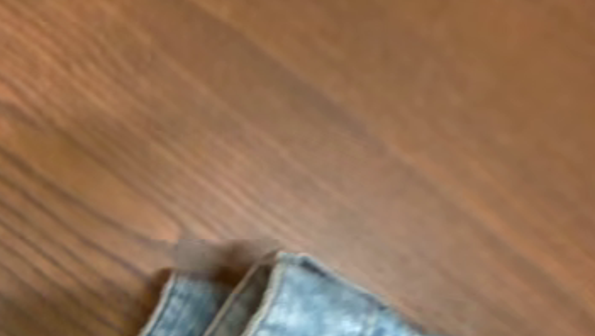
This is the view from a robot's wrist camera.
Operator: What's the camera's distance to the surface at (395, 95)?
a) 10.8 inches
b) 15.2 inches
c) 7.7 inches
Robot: a)
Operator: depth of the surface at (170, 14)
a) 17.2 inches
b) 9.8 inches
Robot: b)
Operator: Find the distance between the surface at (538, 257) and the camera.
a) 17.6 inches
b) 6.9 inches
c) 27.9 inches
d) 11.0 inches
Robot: d)
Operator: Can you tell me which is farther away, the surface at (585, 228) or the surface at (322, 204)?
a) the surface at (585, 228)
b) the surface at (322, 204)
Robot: a)
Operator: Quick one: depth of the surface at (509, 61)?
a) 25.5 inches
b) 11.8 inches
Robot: b)
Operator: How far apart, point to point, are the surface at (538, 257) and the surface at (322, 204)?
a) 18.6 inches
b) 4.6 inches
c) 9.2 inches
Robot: b)
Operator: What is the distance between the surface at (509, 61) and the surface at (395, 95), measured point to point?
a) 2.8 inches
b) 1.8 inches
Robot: a)
